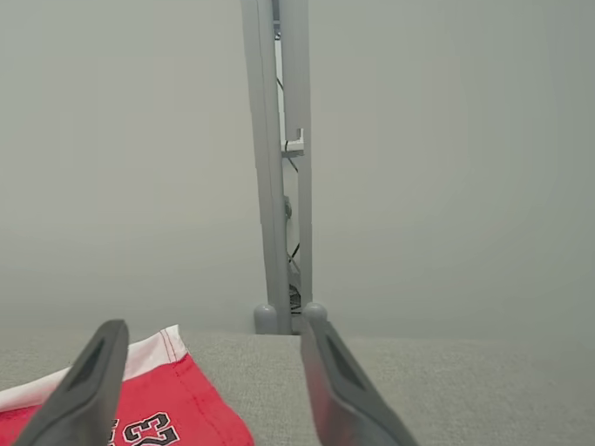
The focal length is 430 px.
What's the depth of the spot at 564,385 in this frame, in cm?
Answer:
33.1 centimeters
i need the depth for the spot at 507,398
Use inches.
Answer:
12.4 inches
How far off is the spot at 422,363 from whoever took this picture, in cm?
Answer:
35.7 centimeters
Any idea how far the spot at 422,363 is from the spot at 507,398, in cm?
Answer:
6.1 centimeters
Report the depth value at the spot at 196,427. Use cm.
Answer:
26.0 centimeters
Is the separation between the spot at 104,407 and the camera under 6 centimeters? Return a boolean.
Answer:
false
